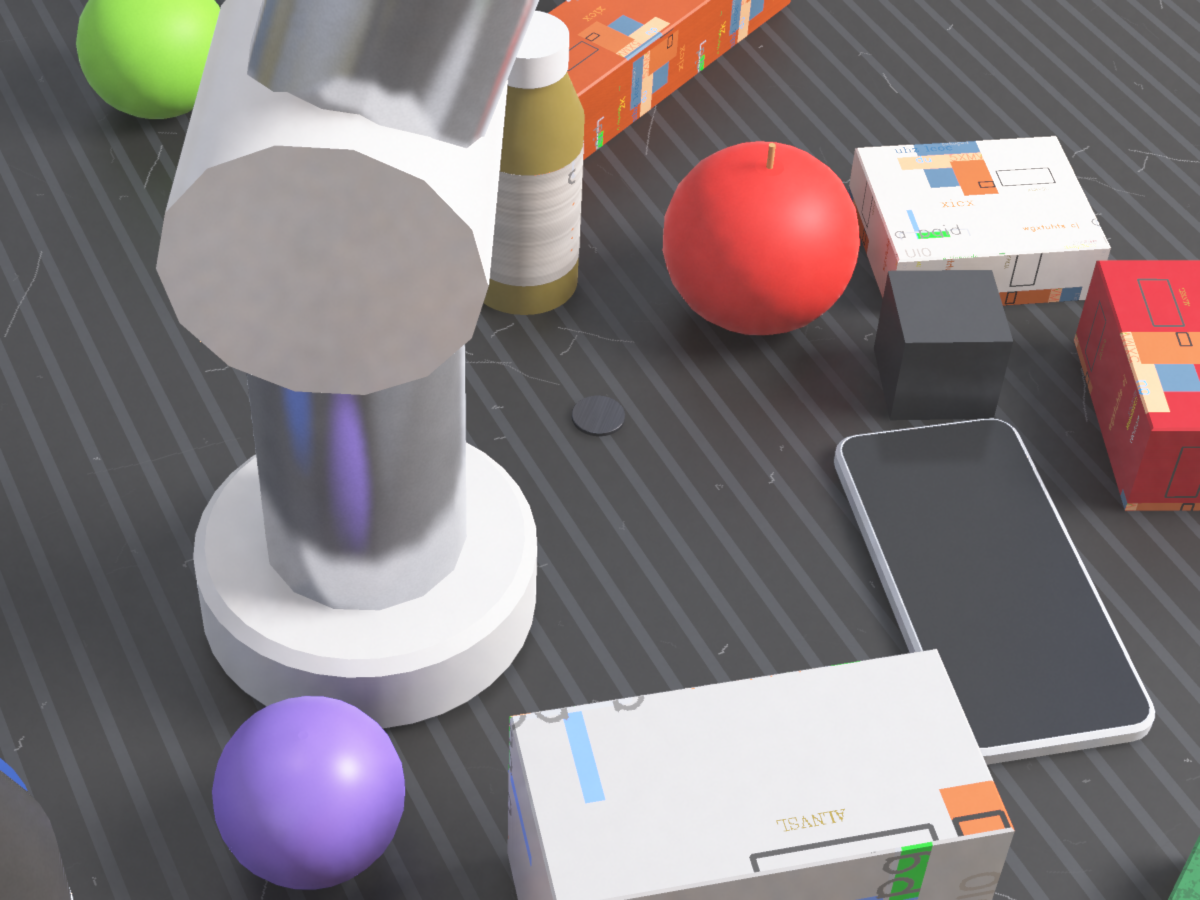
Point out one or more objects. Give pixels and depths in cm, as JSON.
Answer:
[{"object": "phone", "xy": [993, 587], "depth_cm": 70.0}, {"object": "ball", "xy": [308, 792], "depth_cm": 57.8}]

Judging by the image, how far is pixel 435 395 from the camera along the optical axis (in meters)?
0.60

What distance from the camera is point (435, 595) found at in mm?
653

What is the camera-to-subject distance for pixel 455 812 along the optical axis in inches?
25.08

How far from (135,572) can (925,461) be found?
0.28 m

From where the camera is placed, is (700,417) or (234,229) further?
(700,417)

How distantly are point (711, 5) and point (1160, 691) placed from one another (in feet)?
1.23

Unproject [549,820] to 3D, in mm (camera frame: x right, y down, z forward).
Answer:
(-14, 100, 552)

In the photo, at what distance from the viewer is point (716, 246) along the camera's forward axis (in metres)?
0.75

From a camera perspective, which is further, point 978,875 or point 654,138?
point 654,138

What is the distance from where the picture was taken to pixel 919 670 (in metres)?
0.59

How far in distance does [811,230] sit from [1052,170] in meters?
0.14

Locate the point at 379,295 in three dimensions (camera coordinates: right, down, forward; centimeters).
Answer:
(-5.8, -4.0, 53.3)

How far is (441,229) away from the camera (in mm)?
516

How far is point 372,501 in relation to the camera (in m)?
0.61

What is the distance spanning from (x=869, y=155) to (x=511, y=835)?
0.35 m

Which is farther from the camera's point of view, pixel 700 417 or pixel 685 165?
pixel 685 165

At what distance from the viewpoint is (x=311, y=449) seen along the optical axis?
597mm
